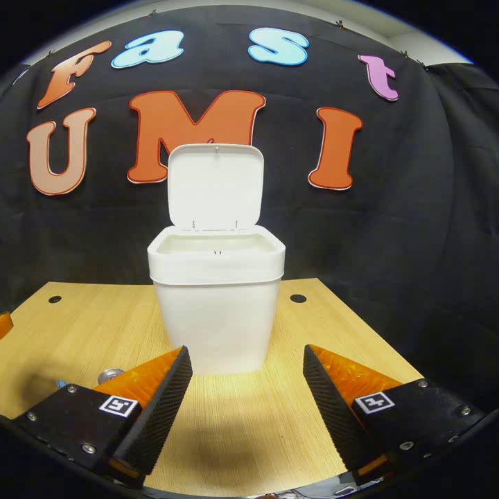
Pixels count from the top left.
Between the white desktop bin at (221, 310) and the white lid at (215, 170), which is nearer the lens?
white desktop bin
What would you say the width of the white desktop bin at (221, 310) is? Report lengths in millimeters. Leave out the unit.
169
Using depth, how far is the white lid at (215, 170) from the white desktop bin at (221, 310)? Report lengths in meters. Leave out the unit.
0.287
